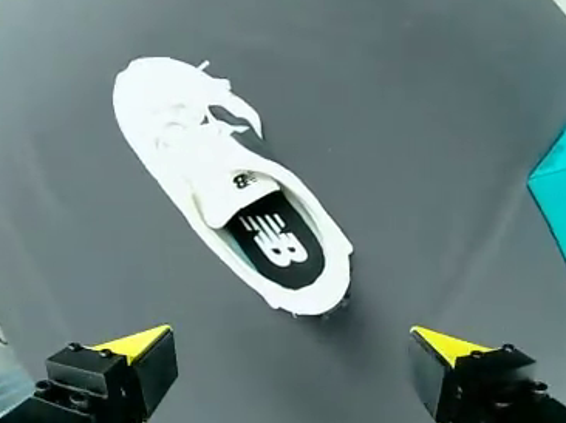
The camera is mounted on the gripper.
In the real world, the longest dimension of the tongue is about 5cm.
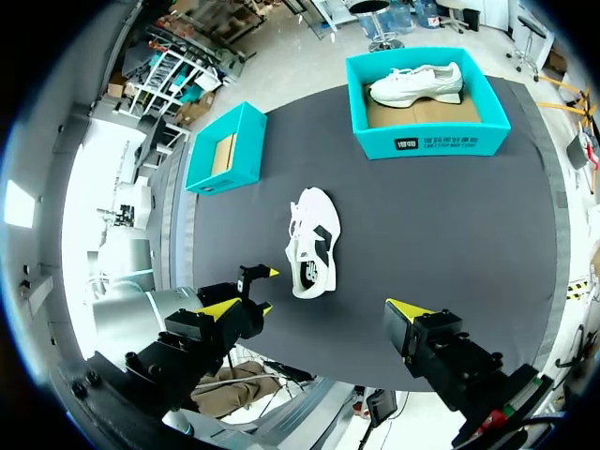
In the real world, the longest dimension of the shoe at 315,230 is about 29cm.
